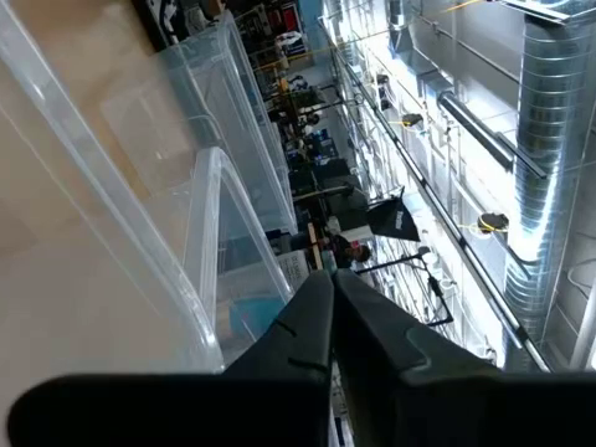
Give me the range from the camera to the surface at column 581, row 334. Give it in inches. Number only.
140

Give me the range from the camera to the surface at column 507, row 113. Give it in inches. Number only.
154

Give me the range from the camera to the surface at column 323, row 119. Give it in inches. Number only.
214

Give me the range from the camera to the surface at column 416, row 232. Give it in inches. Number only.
124

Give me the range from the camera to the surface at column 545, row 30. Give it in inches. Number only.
101

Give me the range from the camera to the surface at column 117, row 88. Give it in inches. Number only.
18

